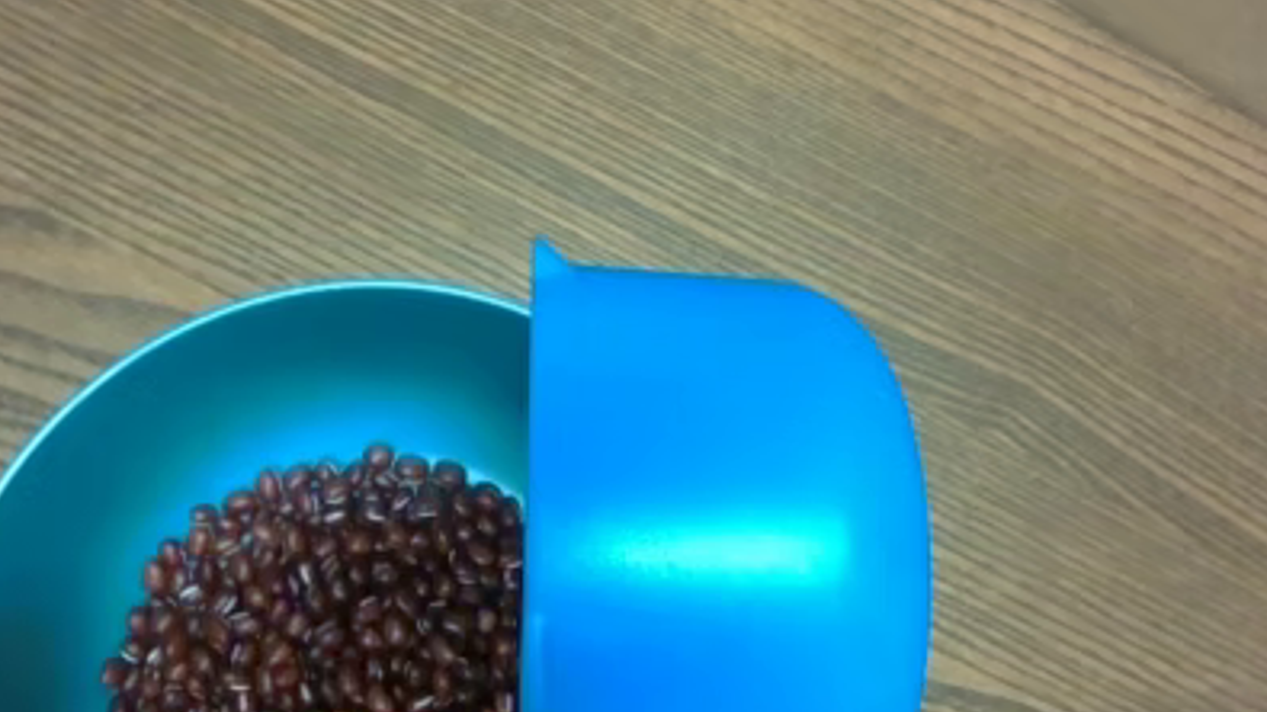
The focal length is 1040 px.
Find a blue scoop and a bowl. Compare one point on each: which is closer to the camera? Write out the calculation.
Blue scoop: at (729, 530), depth ≈ 10.4 cm
Bowl: at (315, 370), depth ≈ 23.4 cm
Comparison: 10.4 < 23.4
Closer: blue scoop
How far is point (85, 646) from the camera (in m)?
0.235
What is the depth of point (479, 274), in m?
0.327
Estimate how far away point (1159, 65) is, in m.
0.398
